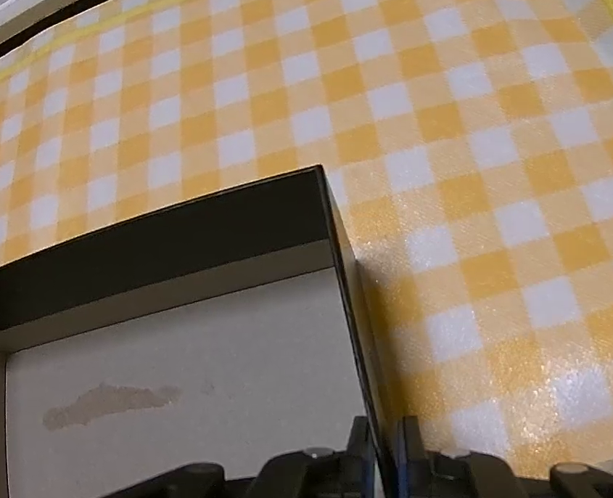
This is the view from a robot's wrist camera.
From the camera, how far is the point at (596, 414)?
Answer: Looks like 15.9 cm.
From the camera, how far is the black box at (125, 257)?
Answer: Looks like 19.6 cm.
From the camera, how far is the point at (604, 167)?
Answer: Looks like 20.2 cm.
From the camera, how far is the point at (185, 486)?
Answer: Looks like 8.0 cm.
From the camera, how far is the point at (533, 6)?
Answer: Looks like 24.4 cm.
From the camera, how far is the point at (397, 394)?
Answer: Looks like 18.9 cm.
